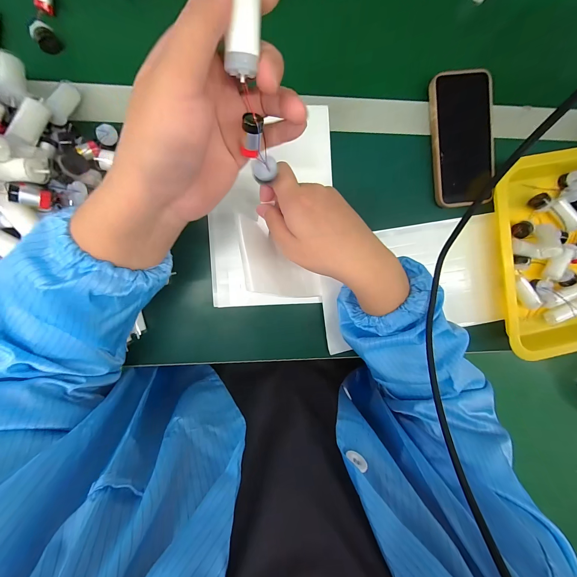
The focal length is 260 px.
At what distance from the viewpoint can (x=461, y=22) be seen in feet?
1.26

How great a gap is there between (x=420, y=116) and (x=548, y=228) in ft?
0.73

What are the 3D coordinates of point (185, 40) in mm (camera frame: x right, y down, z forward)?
(-50, -122, 129)

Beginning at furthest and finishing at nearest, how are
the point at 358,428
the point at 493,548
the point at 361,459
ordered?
the point at 358,428
the point at 361,459
the point at 493,548

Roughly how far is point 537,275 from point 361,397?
11.77 inches

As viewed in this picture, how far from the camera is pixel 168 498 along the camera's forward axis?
0.17 meters

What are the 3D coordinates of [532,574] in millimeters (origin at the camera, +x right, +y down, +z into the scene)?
(157, 184, 170)

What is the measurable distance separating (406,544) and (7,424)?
0.927 feet

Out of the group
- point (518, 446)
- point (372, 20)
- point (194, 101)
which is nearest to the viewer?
point (194, 101)

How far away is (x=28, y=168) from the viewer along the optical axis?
21.8cm

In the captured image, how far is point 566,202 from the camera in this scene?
13.62 inches

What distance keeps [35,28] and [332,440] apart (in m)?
0.53

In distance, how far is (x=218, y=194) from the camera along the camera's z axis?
20.2 cm

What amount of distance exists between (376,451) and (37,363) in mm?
300

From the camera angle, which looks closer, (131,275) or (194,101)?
(194,101)

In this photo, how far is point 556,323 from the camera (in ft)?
1.19

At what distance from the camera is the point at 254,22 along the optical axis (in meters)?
0.15

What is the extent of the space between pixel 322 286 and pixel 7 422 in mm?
298

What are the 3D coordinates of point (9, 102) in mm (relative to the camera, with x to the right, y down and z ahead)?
(-267, -178, 252)

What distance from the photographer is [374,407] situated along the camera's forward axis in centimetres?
34.4

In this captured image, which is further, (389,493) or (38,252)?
(389,493)

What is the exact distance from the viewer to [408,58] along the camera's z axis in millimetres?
407

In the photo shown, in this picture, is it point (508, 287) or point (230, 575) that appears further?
point (508, 287)
